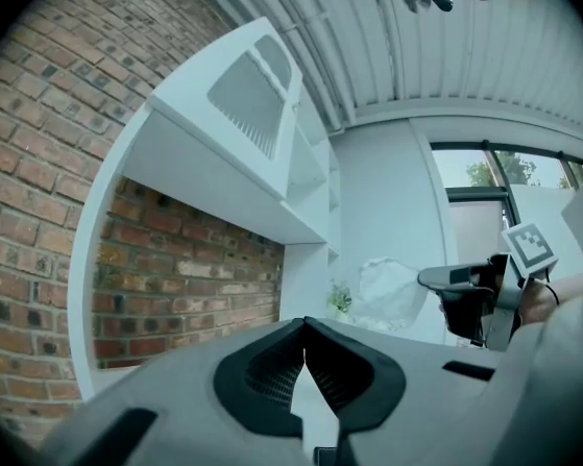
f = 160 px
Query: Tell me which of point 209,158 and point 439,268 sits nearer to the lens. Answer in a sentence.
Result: The closer one is point 439,268.
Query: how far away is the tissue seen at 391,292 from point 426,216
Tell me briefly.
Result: 1.207m
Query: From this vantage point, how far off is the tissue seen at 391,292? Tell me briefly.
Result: Approximately 0.181m.
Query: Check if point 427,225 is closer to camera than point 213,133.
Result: no
